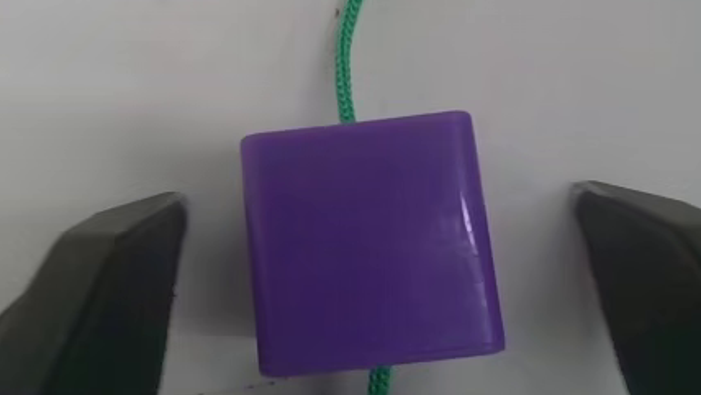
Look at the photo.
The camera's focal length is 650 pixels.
| the plain purple cube at <374, 274> grasp width | 3.1 cm |
| depth at the plain purple cube at <374, 274> | 8.1 cm |
